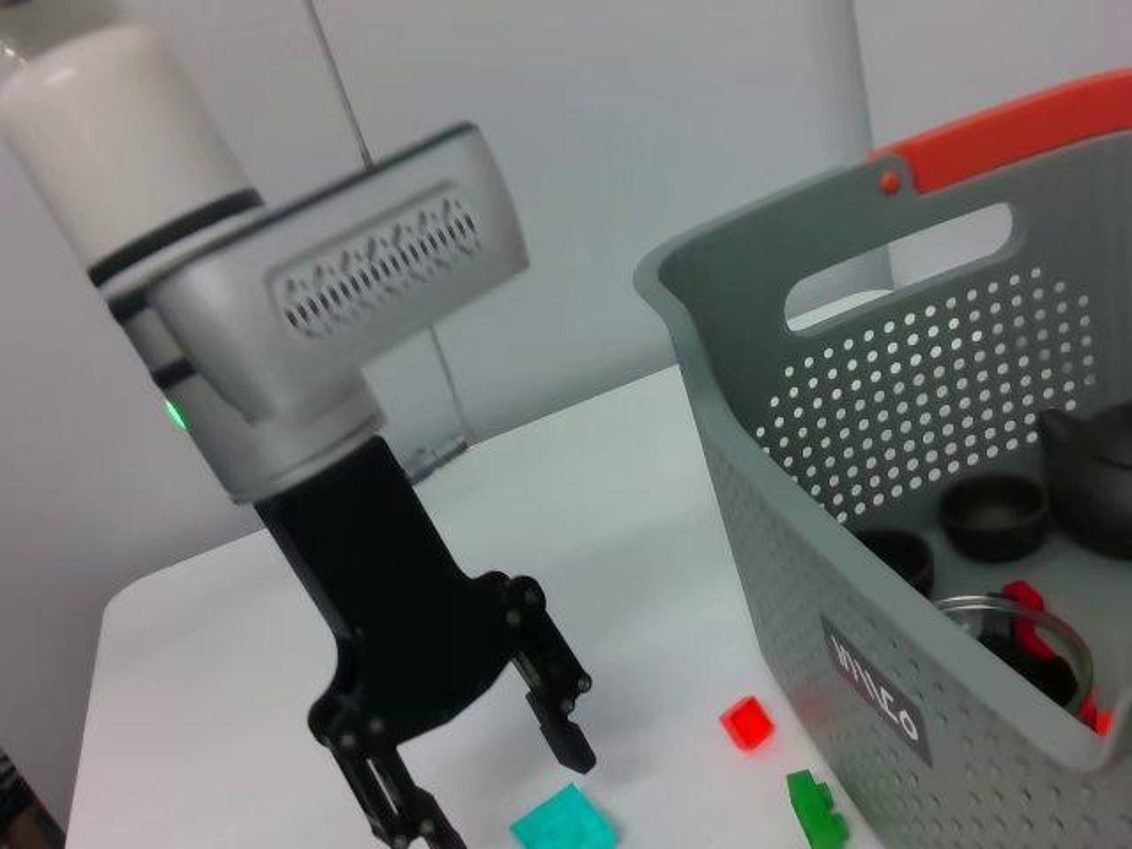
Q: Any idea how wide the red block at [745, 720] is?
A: roughly 1.9 cm
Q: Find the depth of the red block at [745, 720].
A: Looks like 44.9 cm.
